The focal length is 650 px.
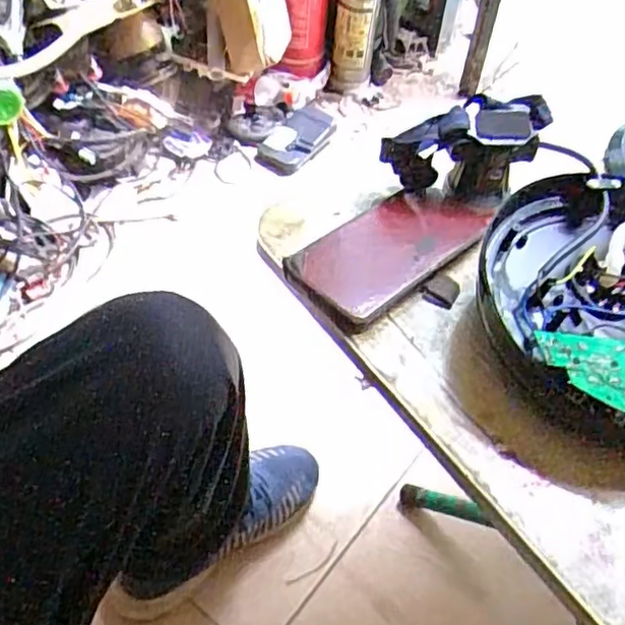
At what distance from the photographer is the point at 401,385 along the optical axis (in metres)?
0.441

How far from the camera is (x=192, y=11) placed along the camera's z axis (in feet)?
4.055

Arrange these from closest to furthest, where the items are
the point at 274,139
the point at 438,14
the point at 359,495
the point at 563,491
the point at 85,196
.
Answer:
1. the point at 563,491
2. the point at 359,495
3. the point at 85,196
4. the point at 274,139
5. the point at 438,14

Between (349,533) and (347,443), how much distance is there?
0.572 ft

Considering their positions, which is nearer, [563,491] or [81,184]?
[563,491]

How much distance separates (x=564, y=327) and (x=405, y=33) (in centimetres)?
130.6

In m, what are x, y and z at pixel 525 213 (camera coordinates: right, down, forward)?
(0.162, -0.075, 0.494)

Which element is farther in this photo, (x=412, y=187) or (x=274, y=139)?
(x=274, y=139)

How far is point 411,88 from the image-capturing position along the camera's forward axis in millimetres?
1555

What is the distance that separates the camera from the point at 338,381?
1.050 meters

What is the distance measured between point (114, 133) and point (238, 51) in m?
0.288

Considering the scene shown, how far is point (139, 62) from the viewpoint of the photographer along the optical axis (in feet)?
4.111

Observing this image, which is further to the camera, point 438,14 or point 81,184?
point 438,14

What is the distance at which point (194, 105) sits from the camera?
1.345m

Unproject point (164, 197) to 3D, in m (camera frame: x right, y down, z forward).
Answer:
(-0.286, -0.221, 1.253)

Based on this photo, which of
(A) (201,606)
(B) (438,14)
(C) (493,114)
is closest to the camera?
(C) (493,114)

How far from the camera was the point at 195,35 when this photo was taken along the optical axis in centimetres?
127.9

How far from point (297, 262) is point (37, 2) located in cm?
84.7

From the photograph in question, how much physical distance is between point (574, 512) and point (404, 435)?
0.600 meters

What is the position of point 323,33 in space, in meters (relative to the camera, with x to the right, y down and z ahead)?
(0.025, -0.611, 1.419)

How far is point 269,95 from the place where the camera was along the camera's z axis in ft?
4.620

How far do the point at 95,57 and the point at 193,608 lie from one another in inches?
36.54

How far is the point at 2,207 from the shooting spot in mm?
1103
